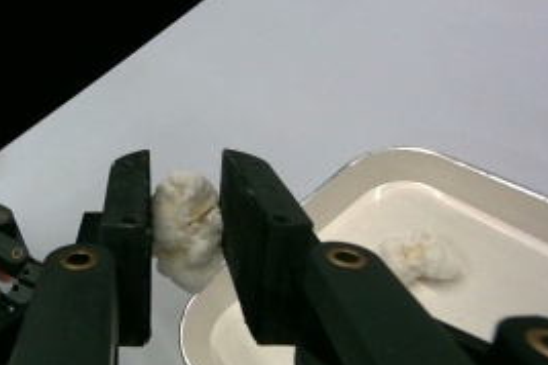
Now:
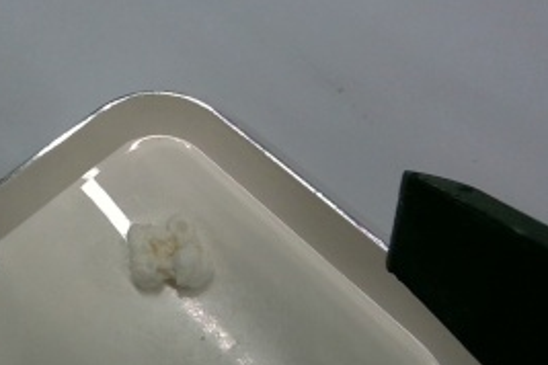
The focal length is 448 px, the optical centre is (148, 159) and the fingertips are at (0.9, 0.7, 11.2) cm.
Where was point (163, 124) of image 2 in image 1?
[398, 172]
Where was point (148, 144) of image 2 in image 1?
[388, 189]
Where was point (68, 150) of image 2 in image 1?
[326, 196]
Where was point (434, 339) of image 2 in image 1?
out of view
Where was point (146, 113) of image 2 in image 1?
[383, 166]
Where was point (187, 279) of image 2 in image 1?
[437, 271]
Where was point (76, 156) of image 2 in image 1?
[332, 201]
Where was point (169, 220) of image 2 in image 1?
[414, 233]
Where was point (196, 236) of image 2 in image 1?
[438, 242]
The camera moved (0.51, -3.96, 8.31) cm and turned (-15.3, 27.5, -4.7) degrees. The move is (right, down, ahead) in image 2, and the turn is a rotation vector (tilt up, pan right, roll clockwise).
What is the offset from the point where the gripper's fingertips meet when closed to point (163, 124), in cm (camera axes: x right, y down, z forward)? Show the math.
Match in image 1: (398, 172)
Lens distortion: small
Without the rotation = (398, 172) rotated by (15.3, -27.5, 4.7) degrees = (166, 65)
Parallax in y = 65 - 124 = -59 px
Pixels from centre = 65 - 159 = -94 px
Depth = (focal length * move down - pixels from centre * move ahead) / parallax = (448 * (-3.96) - (-94) * 8.31) / (-59) = (-1774.08 - (-781.14)) / (-59) = -992.94 / (-59) = 16.8 cm
Right of the camera = (x - centre x) * depth / focal length = (163 - 148) * 16.8 / 448 = 0.6 cm
Down from the camera = (y - centre y) * depth / focal length = (124 - 159) * 16.8 / 448 = -1.3 cm
From the fingertips = (right, down, depth) - fingertips = (0.6, -1.3, 16.8) - (0.9, 0.7, 11.2) = (-0.3, -2.0, 5.6) cm
Is that point where the fingertips would close? no
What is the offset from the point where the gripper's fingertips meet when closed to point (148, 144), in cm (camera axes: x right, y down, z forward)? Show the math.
Match in image 1: (388, 189)
Lens distortion: small
Without the rotation = (388, 189) rotated by (15.3, -27.5, 4.7) degrees = (156, 79)
Parallax in y = 79 - 144 = -65 px
Pixels from centre = 79 - 159 = -80 px
Depth = (focal length * move down - pixels from centre * move ahead) / parallax = (448 * (-3.96) - (-80) * 8.31) / (-65) = (-1774.08 - (-664.8)) / (-65) = -1109.28 / (-65) = 17.1 cm
Right of the camera = (x - centre x) * depth / focal length = (148 - 148) * 17.1 / 448 = 0.0 cm
Down from the camera = (y - centre y) * depth / focal length = (144 - 159) * 17.1 / 448 = -0.6 cm
From the fingertips = (right, down, depth) - fingertips = (0.0, -0.6, 17.1) - (0.9, 0.7, 11.2) = (-0.9, -1.3, 5.9) cm
Is that point where the fingertips would close? no
